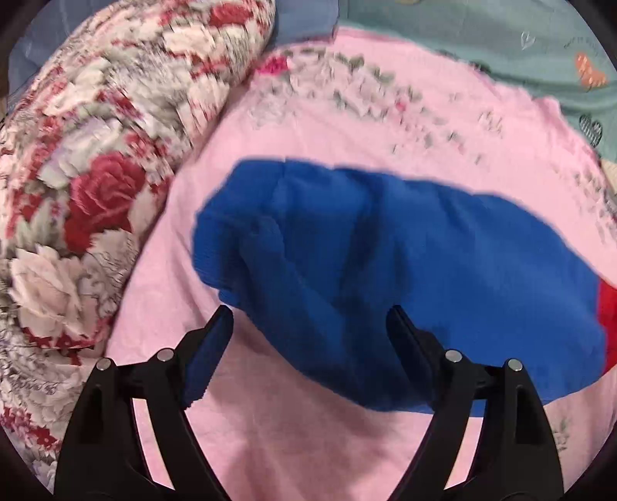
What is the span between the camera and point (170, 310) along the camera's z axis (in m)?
0.146

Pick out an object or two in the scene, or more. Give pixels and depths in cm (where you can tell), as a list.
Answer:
- pink blanket [346,131]: 22.5 cm
- pants [405,270]
- floral pillow [97,154]

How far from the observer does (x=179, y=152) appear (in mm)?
184

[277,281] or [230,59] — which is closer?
[277,281]

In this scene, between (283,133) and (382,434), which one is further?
(283,133)

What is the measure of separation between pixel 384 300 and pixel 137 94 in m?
0.241

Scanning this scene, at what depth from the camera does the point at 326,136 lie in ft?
0.725

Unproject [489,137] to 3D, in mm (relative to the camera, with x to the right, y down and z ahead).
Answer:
(252, -152, 232)

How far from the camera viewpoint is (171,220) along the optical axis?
0.567 ft

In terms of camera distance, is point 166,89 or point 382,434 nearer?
point 382,434

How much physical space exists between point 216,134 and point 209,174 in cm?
6.3

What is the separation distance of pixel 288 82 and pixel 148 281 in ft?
0.940

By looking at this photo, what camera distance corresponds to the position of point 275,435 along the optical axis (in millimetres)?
112

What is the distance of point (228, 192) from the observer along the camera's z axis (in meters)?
0.141

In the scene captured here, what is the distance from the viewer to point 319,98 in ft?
0.820

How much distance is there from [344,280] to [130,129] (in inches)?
7.53

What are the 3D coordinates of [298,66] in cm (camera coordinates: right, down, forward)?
(-1.4, -26.3, 27.5)

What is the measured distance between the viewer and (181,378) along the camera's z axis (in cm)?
6.3
